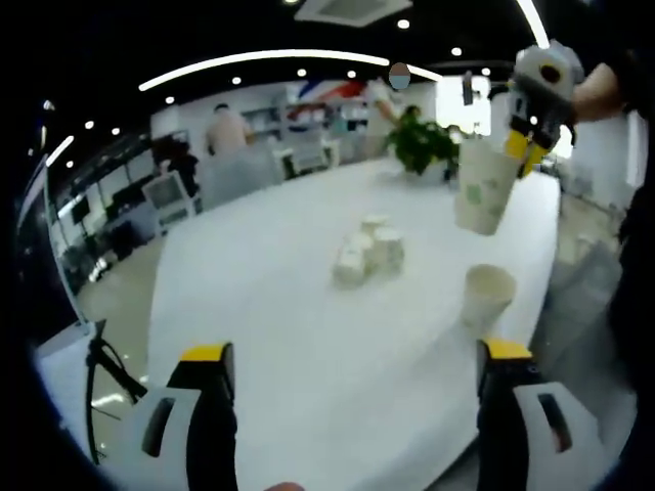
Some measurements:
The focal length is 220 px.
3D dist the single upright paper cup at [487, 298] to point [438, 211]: 0.477 metres
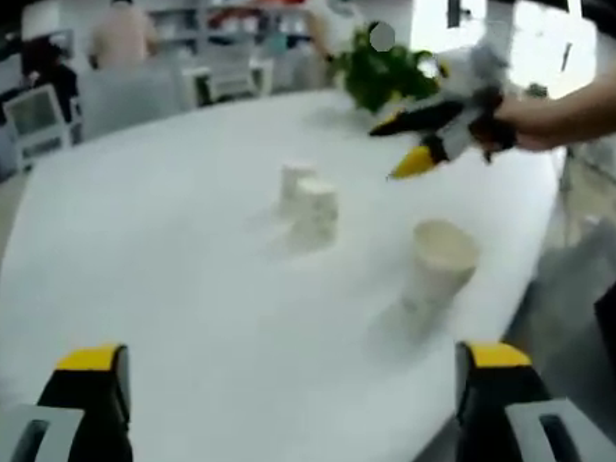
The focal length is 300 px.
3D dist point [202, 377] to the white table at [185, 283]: 0.135 metres
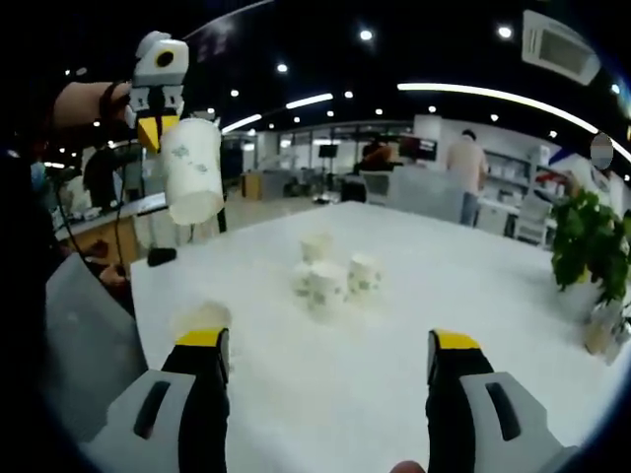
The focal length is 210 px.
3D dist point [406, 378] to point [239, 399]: 0.201 metres
